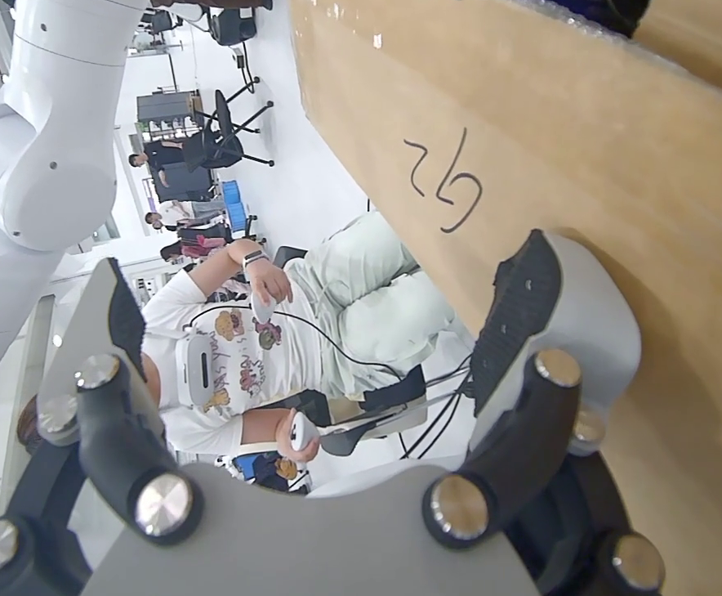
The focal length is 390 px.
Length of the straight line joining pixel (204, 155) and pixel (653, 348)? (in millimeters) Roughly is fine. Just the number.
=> 3498
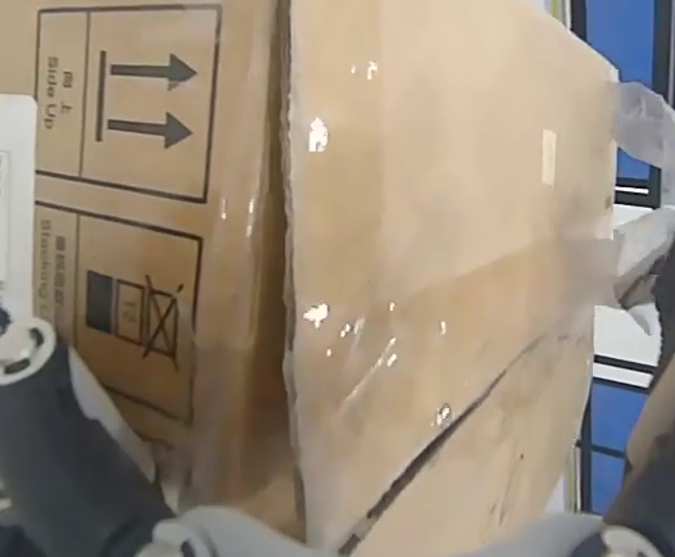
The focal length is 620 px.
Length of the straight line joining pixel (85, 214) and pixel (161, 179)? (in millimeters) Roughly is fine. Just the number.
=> 21
